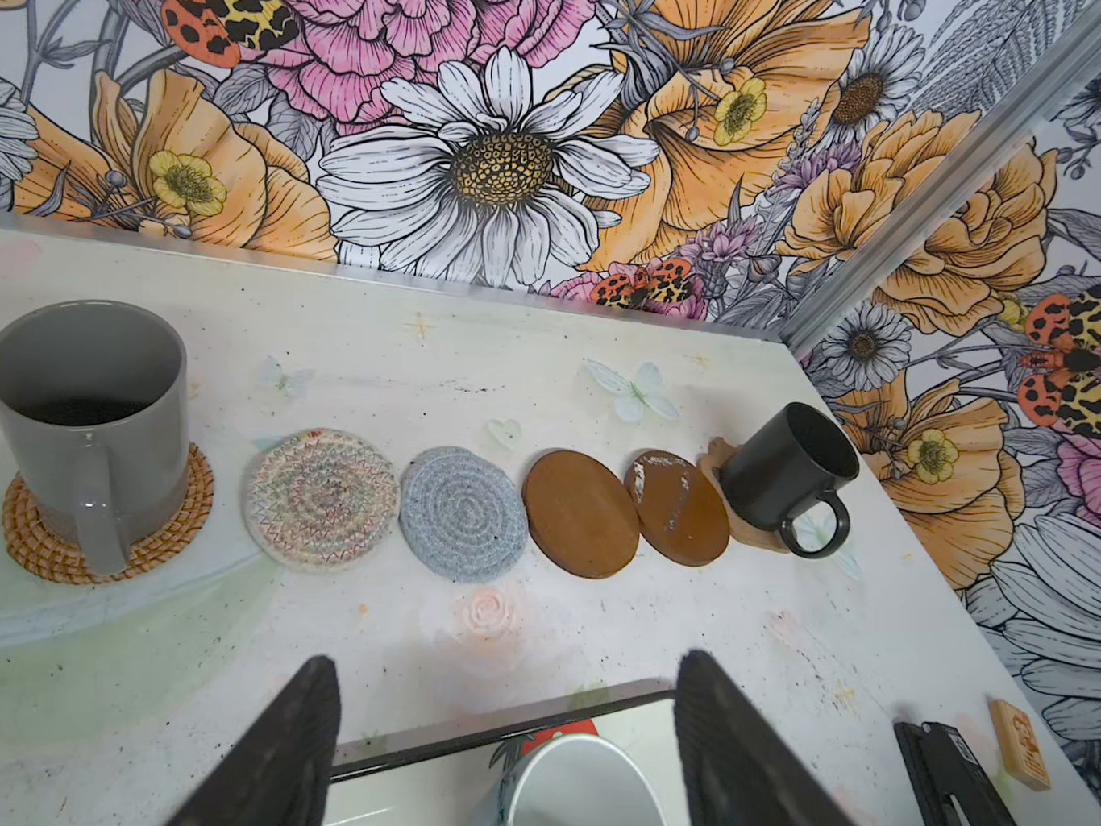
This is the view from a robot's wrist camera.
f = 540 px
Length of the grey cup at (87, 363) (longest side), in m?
Maybe 0.131 m.

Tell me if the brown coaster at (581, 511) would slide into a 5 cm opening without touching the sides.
nope

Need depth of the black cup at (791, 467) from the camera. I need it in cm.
About 49.4 cm from the camera.

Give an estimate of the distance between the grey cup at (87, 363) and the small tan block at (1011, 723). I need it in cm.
About 78.8 cm, straight-line.

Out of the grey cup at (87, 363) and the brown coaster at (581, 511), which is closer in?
Going with the grey cup.

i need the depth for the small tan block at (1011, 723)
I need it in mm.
The small tan block at (1011, 723) sits about 502 mm away.

